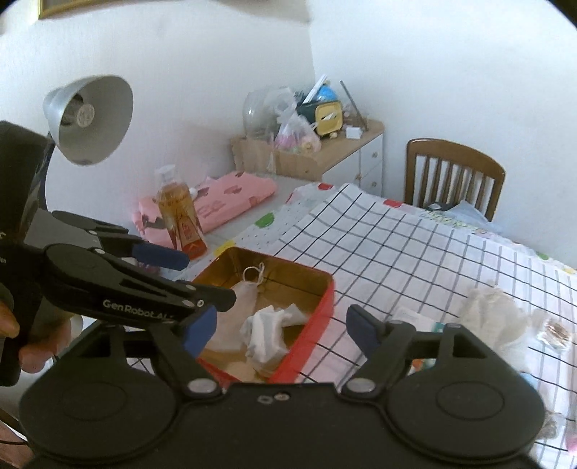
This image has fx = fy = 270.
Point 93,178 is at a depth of 0.552 m.
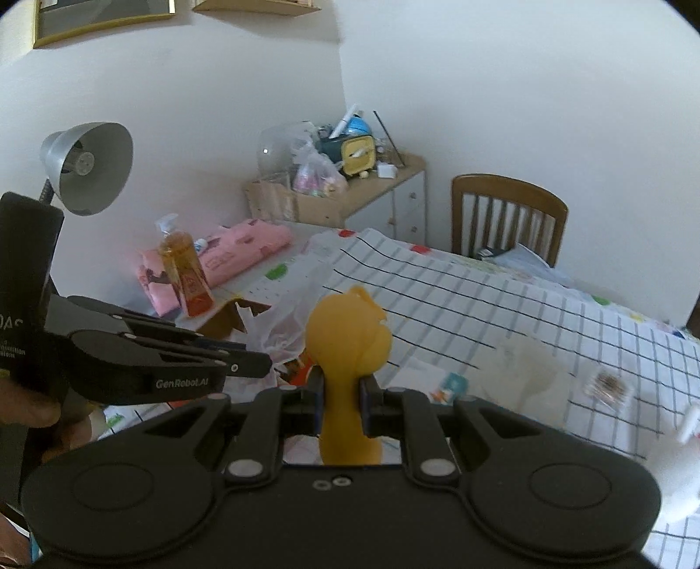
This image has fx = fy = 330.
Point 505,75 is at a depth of 0.818 m.
